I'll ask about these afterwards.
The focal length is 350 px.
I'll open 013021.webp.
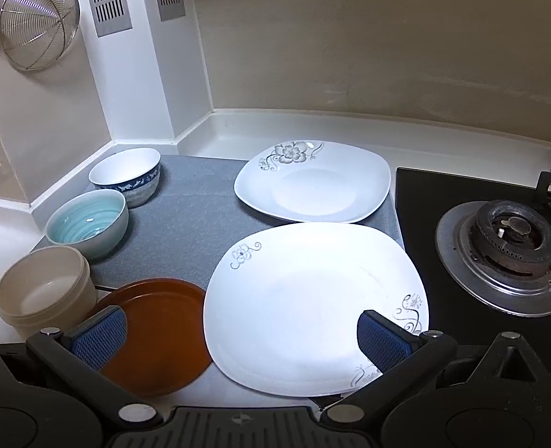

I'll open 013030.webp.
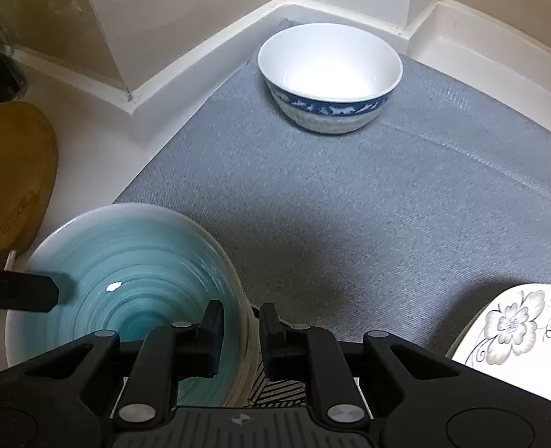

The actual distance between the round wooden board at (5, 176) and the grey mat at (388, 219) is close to 14.3in.
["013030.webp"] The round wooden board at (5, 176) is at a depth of 11.1in.
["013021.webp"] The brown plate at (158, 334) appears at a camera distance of 12.5in.
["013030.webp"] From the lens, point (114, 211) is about 5.9in away.
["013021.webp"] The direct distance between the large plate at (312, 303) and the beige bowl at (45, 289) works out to 12.6in.
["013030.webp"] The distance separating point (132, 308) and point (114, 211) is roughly 2.0in.
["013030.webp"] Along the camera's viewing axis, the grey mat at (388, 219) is 10.0in out.
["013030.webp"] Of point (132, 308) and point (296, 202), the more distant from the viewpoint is point (296, 202).
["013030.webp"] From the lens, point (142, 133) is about 11.1in away.
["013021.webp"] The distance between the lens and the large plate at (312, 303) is 12.8in.
